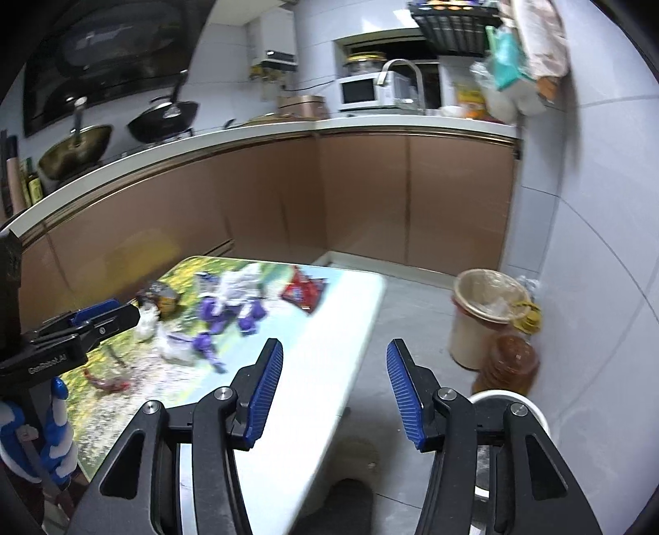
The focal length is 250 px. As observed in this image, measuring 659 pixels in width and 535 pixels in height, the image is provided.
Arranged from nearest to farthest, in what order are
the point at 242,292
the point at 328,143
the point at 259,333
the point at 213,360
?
the point at 213,360, the point at 259,333, the point at 242,292, the point at 328,143

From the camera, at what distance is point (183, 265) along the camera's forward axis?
0.634m

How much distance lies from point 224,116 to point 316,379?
1514 millimetres

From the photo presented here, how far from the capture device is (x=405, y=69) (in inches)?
47.79

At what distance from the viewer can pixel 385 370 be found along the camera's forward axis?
834 mm

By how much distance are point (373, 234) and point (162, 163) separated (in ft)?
3.191

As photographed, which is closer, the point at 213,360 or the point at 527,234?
the point at 213,360

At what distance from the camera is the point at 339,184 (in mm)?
1182

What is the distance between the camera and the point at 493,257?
957 mm

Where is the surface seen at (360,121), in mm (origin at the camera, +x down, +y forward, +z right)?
(-691, 947, 111)

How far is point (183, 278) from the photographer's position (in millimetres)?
574

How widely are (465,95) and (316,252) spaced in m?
1.235

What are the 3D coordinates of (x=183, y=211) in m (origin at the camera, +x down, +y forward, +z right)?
(-0.209, 0.650, -0.455)

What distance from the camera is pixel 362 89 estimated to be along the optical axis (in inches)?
50.45

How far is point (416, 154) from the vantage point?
91.7 centimetres

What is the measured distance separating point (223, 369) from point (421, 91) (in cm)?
149.2

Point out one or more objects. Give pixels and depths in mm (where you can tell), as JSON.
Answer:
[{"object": "brownish jug", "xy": [508, 362], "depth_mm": 534}, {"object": "wrappers", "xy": [216, 318], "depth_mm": 403}, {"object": "red packet", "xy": [302, 292], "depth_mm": 429}, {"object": "microwave", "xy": [370, 90], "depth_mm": 1260}, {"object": "white round container", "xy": [541, 416]}, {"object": "beige trash bin", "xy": [486, 317], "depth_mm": 620}]

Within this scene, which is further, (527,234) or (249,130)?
(249,130)
